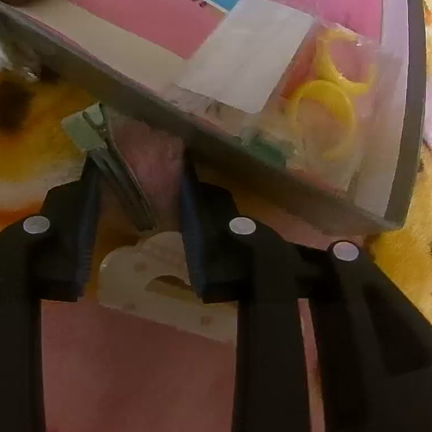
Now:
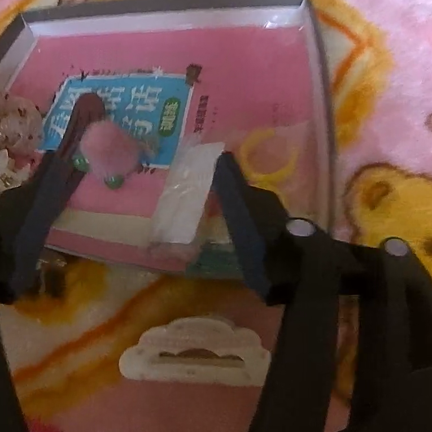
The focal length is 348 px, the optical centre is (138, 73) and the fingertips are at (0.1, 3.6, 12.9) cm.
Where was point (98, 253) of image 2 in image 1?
[102, 77]
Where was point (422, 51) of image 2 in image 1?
out of view
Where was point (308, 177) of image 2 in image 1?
[376, 111]
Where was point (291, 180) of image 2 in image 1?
[365, 103]
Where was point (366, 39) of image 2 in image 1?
out of view
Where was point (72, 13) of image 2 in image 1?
out of view
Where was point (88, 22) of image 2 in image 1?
out of view
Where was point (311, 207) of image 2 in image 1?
[376, 144]
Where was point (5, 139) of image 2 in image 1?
out of view
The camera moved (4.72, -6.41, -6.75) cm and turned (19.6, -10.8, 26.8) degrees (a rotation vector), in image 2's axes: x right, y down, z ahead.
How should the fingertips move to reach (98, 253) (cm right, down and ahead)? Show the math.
In image 1: (102, 77)
Lens distortion: large, but it has little effect on this depth
Corrected for the turn = (102, 77) rotated by (-19.6, 10.8, -26.8) degrees = (201, 199)
Disparity in x = 201 - 98 = 103 px
Pixels from centre = 201 - 138 = 63 px
Depth = (focal length × move right - pixels from centre × move ahead) / disparity = (348 × 4.72 - 63 × (-6.75)) / 103 = (1642.56 - (-425.25)) / 103 = 2067.81 / 103 = 20.1 cm
Right of the camera ≈ -2.6 cm
Down from the camera ≈ 11.6 cm
Offset = (right, down, depth) - fingertips = (-2.6, 11.6, 20.1) - (0.1, 3.6, 12.9) = (-2.7, 8.0, 7.2) cm
Would the fingertips close on that exact spot? no
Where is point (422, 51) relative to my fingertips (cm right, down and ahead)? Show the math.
In image 1: out of view, so can't triangulate
Estimated depth ≈ 21.5 cm
Right of the camera ≈ 23.5 cm
Down from the camera ≈ -1.9 cm
Offset = (right, down, depth) - fingertips = (23.5, -1.9, 21.5) - (0.1, 3.6, 12.9) = (23.4, -5.5, 8.6) cm
Would the fingertips close on that exact spot? no
